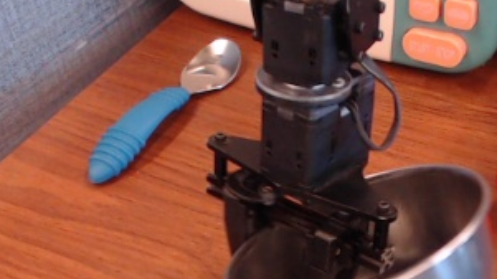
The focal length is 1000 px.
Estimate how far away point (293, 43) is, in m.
0.397
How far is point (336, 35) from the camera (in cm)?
40.0
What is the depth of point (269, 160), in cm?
43.0
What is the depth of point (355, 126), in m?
0.436
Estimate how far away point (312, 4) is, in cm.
38.8
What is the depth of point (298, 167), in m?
0.422
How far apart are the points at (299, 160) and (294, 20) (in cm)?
5.8
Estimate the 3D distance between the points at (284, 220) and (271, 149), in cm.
3.7
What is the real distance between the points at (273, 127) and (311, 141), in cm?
1.9
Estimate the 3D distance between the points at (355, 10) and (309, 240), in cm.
10.4
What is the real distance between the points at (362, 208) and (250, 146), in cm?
7.5
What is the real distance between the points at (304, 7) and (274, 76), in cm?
3.3
